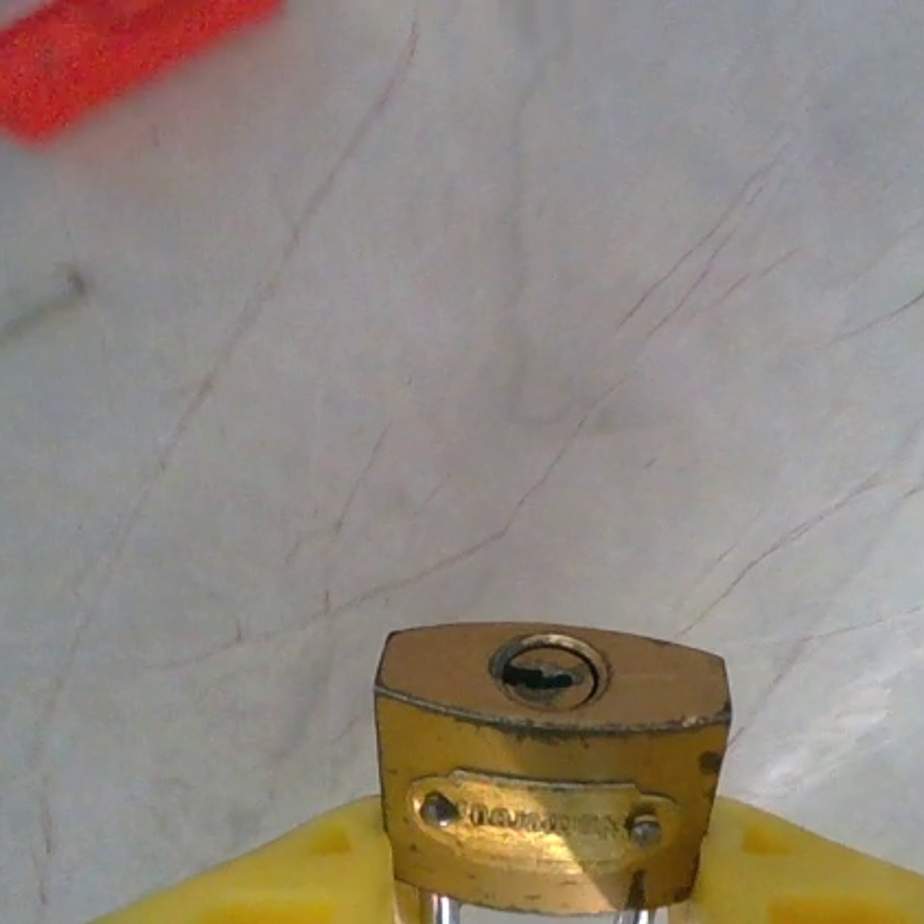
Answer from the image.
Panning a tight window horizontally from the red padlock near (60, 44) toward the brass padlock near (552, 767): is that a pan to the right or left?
right
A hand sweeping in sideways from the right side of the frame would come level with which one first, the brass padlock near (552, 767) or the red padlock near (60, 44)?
the brass padlock
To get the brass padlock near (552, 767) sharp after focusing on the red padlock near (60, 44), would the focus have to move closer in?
yes
